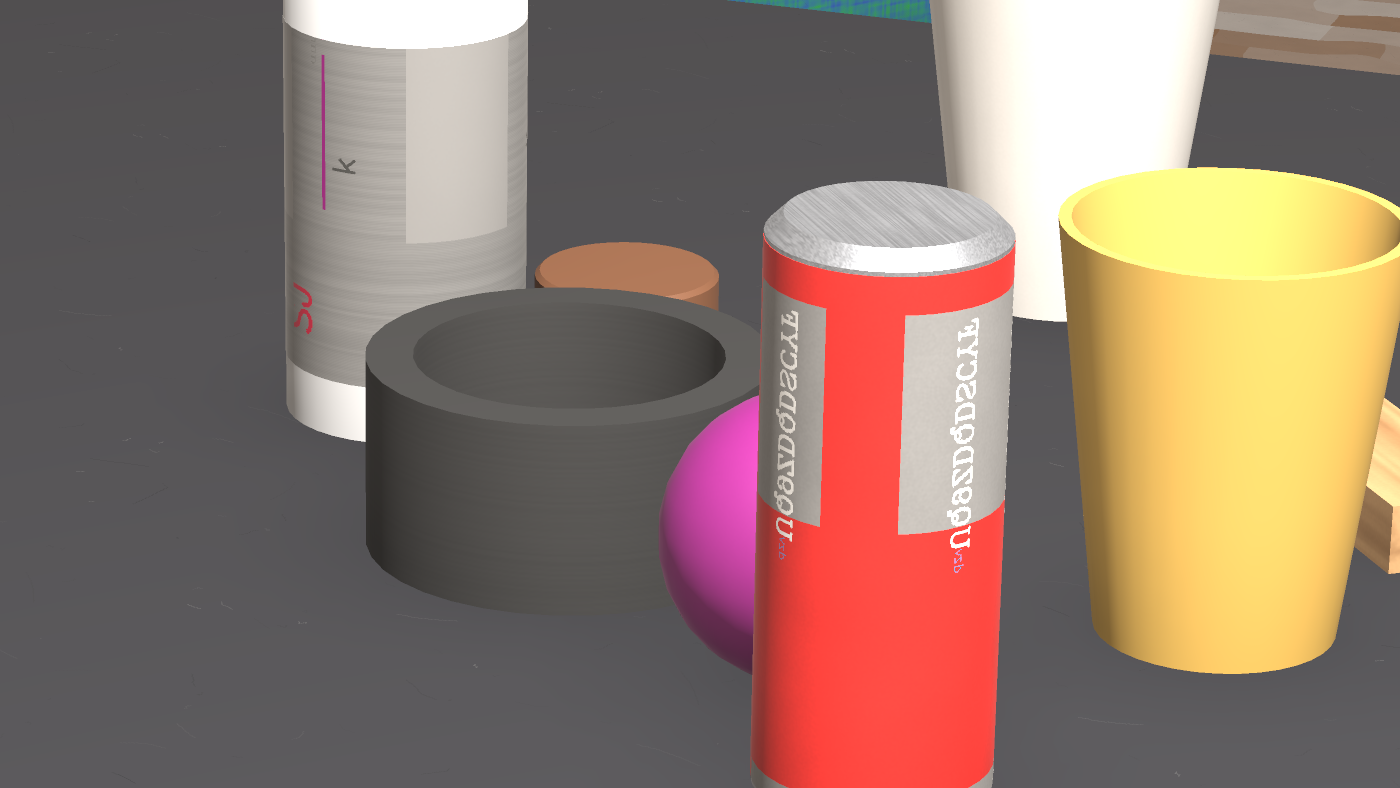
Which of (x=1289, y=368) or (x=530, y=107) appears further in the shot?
(x=530, y=107)

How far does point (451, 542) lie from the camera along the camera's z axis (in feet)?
4.03

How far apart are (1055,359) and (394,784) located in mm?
326

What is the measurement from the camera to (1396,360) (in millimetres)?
1405

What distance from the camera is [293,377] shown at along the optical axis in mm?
1344

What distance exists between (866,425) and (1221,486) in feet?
0.44

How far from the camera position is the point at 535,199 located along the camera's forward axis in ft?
5.00

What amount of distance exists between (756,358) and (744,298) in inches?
7.42

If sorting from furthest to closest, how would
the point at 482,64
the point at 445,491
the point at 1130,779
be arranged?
the point at 482,64, the point at 445,491, the point at 1130,779

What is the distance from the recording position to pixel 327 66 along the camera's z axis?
4.272 ft

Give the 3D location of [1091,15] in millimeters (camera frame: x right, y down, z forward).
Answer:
(105, -101, 1387)

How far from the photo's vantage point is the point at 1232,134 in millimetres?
1596

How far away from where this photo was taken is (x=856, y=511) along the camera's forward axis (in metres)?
1.08

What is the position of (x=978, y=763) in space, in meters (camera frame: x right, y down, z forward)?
(0.060, 0.080, 1.116)

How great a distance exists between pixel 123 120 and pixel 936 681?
1.831 feet

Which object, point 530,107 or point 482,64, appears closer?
point 482,64

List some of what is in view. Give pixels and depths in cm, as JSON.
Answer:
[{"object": "cup", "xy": [1226, 405], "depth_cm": 116.9}]

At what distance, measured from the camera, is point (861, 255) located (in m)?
1.07
